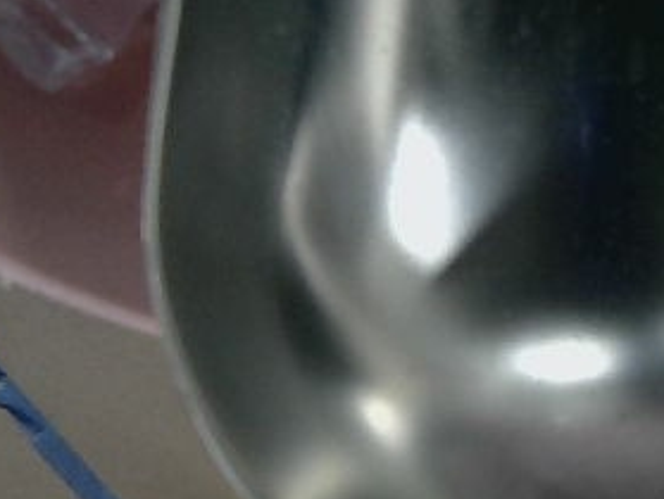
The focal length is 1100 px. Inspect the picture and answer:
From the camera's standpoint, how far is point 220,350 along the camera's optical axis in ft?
0.39

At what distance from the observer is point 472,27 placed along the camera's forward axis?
0.10 meters

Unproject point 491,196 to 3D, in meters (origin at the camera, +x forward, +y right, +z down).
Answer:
(0.104, 0.015, -0.005)

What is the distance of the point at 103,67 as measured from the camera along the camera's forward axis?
0.533 feet

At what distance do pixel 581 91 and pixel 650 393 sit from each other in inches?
1.15

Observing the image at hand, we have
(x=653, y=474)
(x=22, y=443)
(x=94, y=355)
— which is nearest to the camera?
(x=653, y=474)

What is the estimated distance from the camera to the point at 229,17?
0.375ft

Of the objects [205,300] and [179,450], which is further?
[179,450]

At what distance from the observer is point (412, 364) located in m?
0.11

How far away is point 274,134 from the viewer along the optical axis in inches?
4.39

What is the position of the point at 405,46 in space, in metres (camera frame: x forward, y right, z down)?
(0.106, 0.007, -0.019)

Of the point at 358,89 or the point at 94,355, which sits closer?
the point at 358,89

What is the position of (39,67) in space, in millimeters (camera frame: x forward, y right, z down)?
(160, -40, -25)

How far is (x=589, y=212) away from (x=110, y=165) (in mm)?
75

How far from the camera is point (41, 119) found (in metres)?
0.16

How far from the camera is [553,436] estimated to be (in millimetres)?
102

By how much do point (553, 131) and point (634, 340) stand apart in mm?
21

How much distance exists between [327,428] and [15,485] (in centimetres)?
24.0

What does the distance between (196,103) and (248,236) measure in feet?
0.05

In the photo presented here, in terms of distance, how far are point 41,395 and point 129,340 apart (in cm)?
3.5

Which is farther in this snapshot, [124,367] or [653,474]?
[124,367]

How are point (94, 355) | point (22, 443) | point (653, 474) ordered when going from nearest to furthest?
1. point (653, 474)
2. point (94, 355)
3. point (22, 443)

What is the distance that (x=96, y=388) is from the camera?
0.30 m
